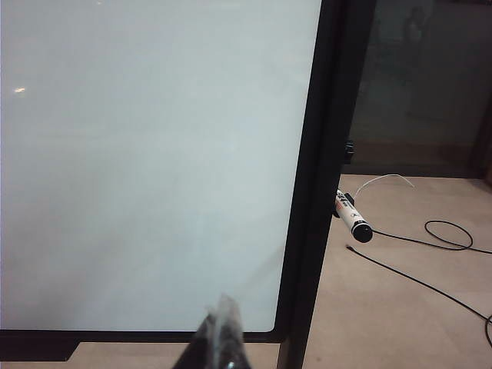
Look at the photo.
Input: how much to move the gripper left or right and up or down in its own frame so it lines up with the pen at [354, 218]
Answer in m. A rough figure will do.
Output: 0.09 to the right and 0.09 down
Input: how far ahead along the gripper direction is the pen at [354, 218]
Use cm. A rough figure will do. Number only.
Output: 17
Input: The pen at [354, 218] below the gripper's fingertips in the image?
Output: no
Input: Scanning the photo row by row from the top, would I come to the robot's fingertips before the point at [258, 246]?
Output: no
